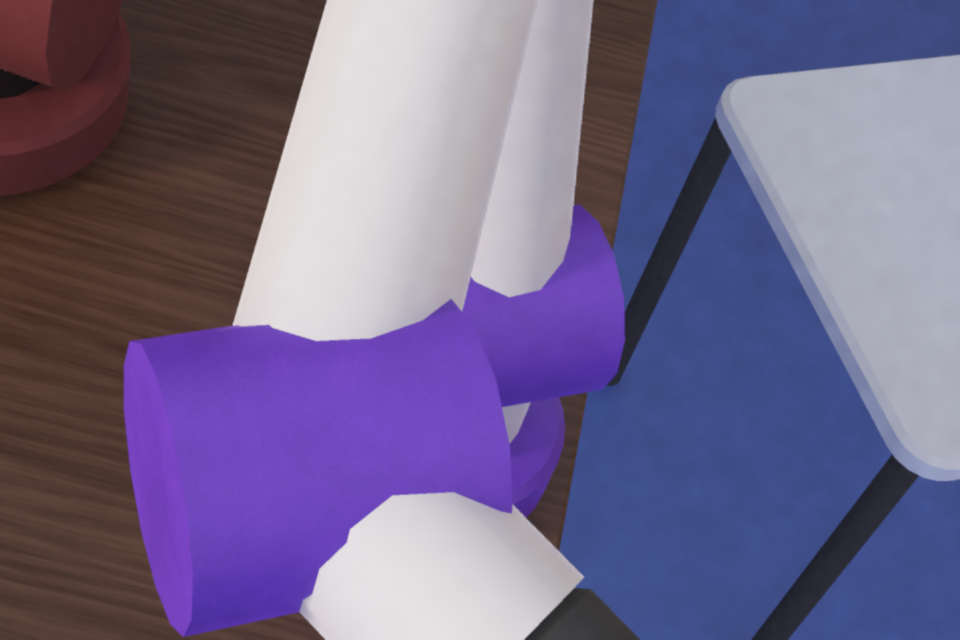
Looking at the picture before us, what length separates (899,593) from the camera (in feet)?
6.033

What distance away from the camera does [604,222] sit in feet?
2.721

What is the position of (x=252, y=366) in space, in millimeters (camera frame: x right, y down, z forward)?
(-54, 11, 402)

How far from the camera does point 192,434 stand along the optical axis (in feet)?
1.272

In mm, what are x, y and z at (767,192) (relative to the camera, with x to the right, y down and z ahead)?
(257, -114, 1514)

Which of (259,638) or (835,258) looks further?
(835,258)

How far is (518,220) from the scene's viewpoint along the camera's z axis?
599 mm

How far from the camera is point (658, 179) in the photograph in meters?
2.133

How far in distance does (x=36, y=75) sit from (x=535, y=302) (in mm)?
242

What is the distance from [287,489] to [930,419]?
108.1 centimetres

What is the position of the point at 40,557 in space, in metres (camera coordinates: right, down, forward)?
(-0.172, 0.093, 0.662)

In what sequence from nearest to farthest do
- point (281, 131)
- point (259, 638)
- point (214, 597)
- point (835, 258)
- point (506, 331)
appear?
point (214, 597), point (506, 331), point (259, 638), point (281, 131), point (835, 258)

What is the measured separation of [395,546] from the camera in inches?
15.78

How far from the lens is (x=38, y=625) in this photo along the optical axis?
645mm

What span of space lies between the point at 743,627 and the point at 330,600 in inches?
56.04

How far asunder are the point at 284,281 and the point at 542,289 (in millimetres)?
210

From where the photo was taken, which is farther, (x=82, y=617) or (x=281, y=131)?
(x=281, y=131)

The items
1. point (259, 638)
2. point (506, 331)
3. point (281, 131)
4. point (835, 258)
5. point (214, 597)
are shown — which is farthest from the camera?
point (835, 258)

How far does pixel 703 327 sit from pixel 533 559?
1.615 metres

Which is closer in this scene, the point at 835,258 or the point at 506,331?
the point at 506,331

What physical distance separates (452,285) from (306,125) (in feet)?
0.188

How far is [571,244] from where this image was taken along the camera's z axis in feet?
2.070

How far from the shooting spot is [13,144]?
73.7cm
